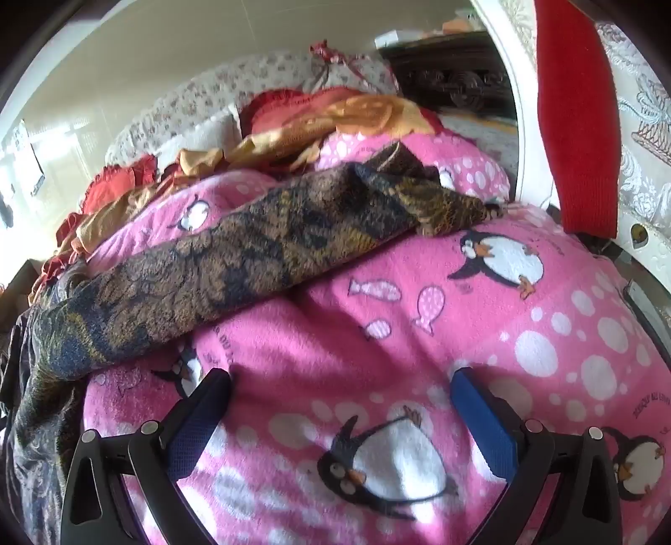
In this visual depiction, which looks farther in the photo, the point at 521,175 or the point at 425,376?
the point at 521,175

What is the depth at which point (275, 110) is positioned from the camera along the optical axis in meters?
0.596

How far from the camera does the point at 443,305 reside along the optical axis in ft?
0.363

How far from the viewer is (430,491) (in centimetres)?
7.9

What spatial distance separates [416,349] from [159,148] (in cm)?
84.0

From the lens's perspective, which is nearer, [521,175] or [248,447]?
[248,447]

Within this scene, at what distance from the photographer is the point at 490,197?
26.0cm

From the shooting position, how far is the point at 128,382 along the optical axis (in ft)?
0.369

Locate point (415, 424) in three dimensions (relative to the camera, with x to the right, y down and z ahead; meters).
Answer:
(0.032, 0.052, 0.094)

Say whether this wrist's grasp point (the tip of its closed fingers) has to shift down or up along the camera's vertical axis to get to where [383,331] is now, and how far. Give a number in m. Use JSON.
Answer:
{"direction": "up", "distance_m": 0.021}

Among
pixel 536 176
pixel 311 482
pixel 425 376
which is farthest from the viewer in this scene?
pixel 536 176

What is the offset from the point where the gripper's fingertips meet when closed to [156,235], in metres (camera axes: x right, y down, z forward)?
(-0.158, -0.089, 0.050)

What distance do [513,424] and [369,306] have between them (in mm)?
80

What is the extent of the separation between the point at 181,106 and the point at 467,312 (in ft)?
3.124

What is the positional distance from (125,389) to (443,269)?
0.628ft

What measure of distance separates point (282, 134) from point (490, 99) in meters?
0.725

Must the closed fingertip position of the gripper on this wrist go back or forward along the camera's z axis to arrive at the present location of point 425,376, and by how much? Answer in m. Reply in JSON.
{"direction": "back", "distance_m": 0.025}

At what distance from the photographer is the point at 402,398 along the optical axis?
102 millimetres

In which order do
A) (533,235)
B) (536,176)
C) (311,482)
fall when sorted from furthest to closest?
(536,176), (533,235), (311,482)

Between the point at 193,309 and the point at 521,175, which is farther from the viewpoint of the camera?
the point at 521,175

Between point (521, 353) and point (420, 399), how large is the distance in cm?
5.1

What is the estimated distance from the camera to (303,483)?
81 mm

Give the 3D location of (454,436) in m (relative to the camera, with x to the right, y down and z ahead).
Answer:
(0.048, 0.057, 0.087)

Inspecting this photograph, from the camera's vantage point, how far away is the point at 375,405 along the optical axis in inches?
4.03

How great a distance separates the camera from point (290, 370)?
0.105 metres

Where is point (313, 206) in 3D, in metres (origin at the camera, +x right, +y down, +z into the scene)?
(-0.010, -0.039, 0.107)

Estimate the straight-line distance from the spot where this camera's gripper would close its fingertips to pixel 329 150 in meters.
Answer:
0.312
